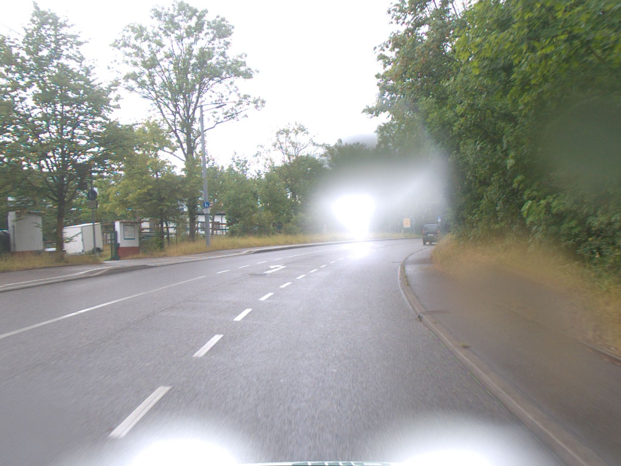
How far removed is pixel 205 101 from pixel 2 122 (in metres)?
23.9

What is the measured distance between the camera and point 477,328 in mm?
8937

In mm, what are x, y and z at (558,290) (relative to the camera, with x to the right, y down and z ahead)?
(3997, 882, 10116)

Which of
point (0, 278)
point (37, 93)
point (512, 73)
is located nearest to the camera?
point (512, 73)

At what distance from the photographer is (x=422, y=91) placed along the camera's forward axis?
63.1 feet

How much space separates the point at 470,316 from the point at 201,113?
32757 mm

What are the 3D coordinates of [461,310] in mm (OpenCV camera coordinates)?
(2581, 1267, 10757)

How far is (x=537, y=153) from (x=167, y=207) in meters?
24.5

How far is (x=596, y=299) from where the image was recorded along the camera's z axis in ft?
26.2

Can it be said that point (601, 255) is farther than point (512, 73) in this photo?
No

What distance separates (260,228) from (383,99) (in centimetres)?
3393

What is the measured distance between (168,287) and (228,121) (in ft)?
105

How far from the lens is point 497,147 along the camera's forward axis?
1450cm

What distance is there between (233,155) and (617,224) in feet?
168

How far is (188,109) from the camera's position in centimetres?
4159

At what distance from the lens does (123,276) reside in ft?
61.6

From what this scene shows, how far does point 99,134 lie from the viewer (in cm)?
2427

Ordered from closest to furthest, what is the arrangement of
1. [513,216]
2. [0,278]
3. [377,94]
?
[513,216] < [0,278] < [377,94]

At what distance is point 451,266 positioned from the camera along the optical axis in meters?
19.1

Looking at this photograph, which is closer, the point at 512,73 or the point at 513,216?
the point at 512,73

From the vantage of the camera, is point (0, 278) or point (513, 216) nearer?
point (513, 216)

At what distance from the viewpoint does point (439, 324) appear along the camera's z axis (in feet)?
31.7

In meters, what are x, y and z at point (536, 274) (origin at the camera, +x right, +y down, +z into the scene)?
(4.11, 0.71, 11.40)
